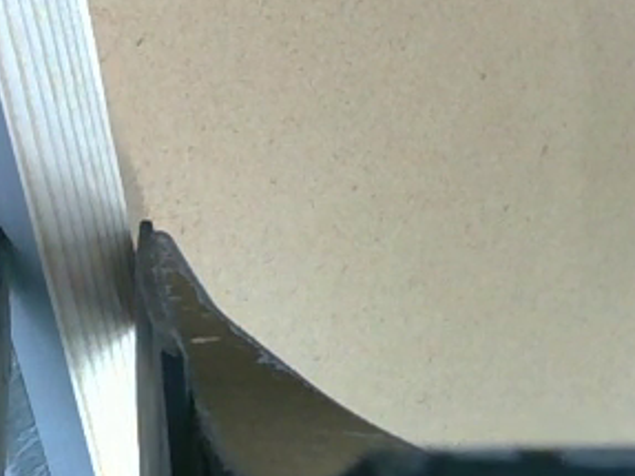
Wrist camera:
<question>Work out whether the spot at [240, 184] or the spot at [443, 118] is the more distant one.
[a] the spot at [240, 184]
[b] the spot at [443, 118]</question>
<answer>[b] the spot at [443, 118]</answer>
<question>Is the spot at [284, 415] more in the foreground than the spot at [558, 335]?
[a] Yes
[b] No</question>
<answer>[a] Yes</answer>
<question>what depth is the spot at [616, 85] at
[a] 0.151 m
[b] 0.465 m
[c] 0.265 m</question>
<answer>[c] 0.265 m</answer>
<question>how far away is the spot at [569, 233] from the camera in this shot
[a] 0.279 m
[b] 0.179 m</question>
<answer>[a] 0.279 m</answer>
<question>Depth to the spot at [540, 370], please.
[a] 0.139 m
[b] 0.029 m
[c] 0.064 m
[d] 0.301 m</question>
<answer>[d] 0.301 m</answer>
